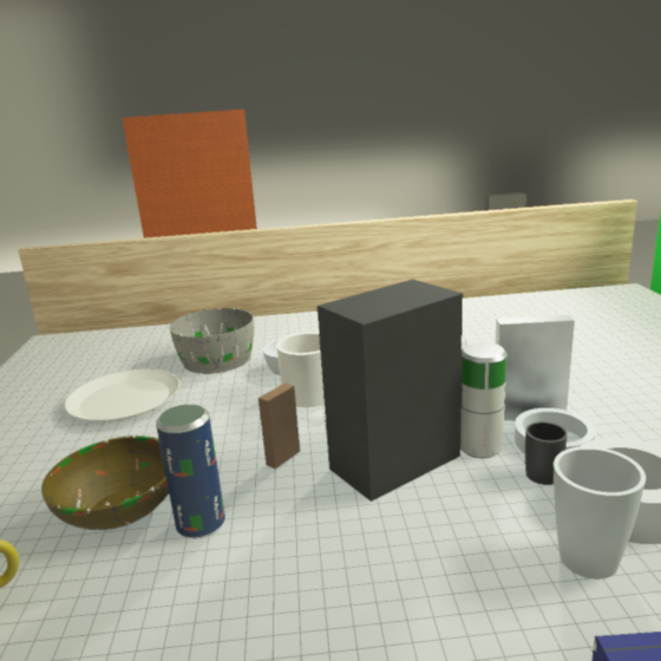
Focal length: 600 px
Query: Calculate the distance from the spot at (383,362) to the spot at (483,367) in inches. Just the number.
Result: 5
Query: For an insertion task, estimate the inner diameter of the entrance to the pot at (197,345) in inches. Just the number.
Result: 6
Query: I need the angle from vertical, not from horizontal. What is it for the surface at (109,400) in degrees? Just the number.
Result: 90
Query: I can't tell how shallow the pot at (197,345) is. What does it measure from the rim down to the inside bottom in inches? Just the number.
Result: 3
